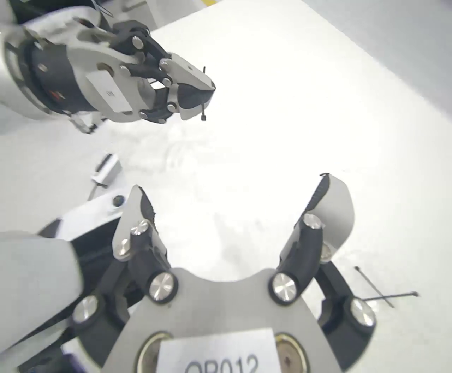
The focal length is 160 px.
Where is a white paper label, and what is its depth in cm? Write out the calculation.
Location: (250, 351)
Opposite edges: (159, 350), (276, 350)
Span in pixels = 276 - 159 = 117 px
True span ≈ 3.2 cm
Depth = focal length · true span / span in pixels = 160 · 3.2 / 117 = 4.4 cm
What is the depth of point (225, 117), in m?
0.339
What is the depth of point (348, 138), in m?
0.305
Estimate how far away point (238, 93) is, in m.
0.354
